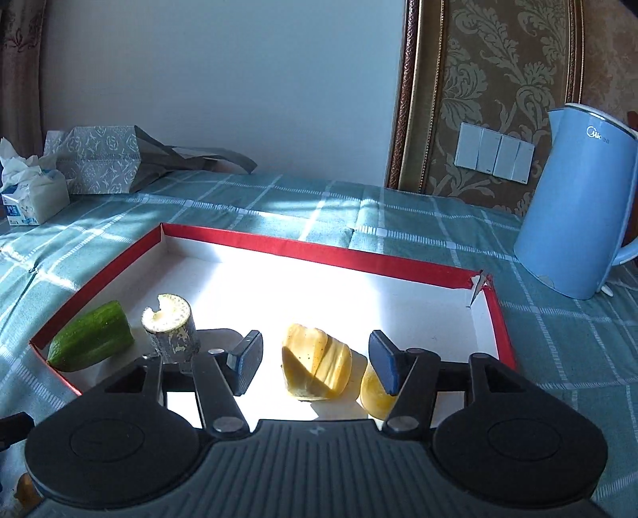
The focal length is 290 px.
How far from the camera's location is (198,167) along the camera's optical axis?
53.0 centimetres

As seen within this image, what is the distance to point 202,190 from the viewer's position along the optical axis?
0.449 m

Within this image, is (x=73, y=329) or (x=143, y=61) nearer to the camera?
(x=73, y=329)

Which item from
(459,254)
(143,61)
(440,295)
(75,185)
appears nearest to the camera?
(440,295)

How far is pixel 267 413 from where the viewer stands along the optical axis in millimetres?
159

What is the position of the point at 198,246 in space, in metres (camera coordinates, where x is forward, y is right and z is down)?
(0.277, -0.116, -0.018)

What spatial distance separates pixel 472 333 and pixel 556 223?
204 millimetres

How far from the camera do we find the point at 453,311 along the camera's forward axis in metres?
0.235

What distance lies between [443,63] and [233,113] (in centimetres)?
45.7

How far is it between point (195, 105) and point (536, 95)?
758 millimetres

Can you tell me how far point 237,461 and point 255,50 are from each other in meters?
0.694

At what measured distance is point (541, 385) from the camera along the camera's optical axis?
0.172 m

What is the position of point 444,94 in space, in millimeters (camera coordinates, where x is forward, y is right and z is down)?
(455, 240, -319)

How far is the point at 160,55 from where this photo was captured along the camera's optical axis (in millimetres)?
546

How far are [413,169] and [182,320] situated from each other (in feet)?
1.662

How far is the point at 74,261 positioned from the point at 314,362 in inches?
12.06

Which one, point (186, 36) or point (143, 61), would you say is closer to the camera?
point (186, 36)

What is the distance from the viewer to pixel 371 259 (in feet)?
0.830

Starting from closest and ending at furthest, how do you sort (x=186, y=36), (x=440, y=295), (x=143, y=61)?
(x=440, y=295)
(x=186, y=36)
(x=143, y=61)

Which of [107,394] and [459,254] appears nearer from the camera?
[107,394]

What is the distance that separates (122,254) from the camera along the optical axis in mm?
226

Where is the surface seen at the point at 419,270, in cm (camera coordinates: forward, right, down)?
(24.6, 8.8, 0.5)

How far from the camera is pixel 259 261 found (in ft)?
0.872
